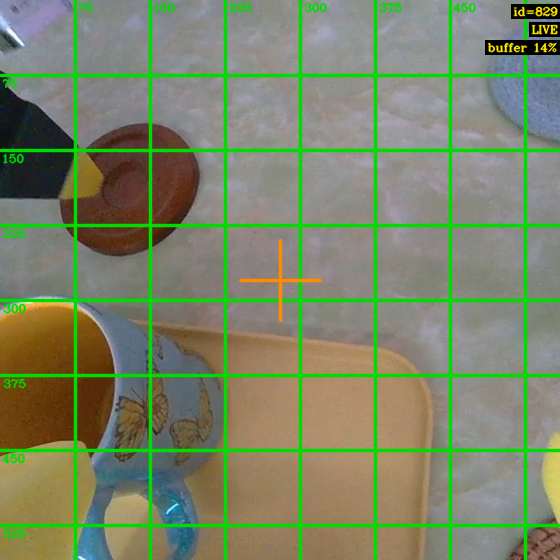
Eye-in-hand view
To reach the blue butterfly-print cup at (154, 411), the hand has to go left.
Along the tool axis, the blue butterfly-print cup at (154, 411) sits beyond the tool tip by 8.3 centimeters.
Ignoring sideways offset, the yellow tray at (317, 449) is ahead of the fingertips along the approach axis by 12.5 centimeters.
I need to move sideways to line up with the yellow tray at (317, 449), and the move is 0.3 centimeters to the right.
